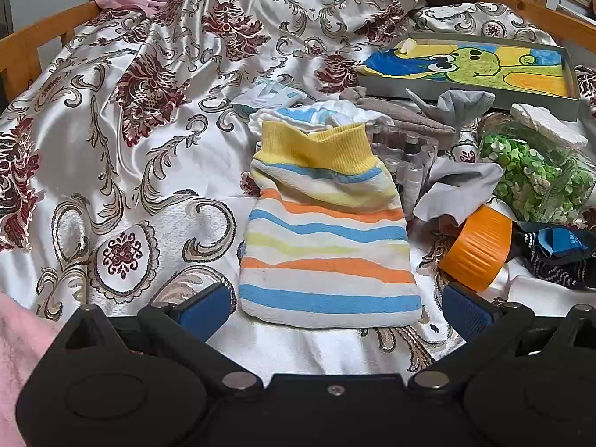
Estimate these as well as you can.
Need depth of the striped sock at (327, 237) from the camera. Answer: Estimated at 239 millimetres.
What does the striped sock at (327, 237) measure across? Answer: My estimate is 121 millimetres.
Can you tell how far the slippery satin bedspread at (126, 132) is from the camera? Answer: Looks like 328 millimetres.
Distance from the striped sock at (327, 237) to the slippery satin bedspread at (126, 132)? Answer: Roughly 285 millimetres in a straight line.
